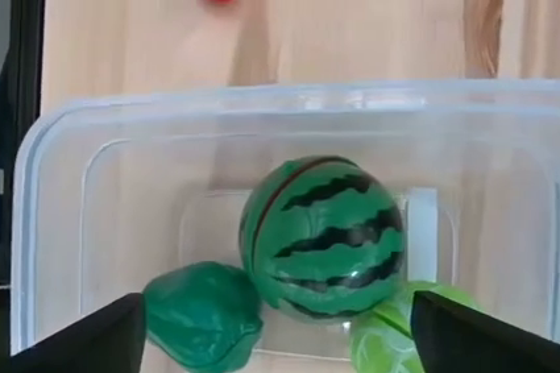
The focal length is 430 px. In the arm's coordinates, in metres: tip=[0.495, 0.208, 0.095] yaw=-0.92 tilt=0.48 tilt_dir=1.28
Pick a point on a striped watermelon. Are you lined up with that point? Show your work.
Striped watermelon: pixel (322, 256)
Going straight down, the gripper lands at: (305, 295)
Error right in the picture ≈ 0.005 m
Error up in the picture ≈ 0.012 m
Picture right, in the arm's axes = (cos(yaw), sin(yaw)) = (cos(-0.92), sin(-0.92)) = (0.606, -0.796)
Picture up, in the arm's axes = (-sin(yaw), cos(yaw)) = (0.796, 0.606)
Move = error right × picture right + error up × picture up = 0.005 × (0.606, -0.796) + 0.012 × (0.796, 0.606) = (0.013, 0.003) m
Goal = tip + move = (0.495, 0.208) + (0.013, 0.003) = (0.508, 0.211) m
Length of the move = √(0.013² + 0.003²) = 0.013 m
Lined up (within 0.02 m)? 0.013 < 0.02, so yes
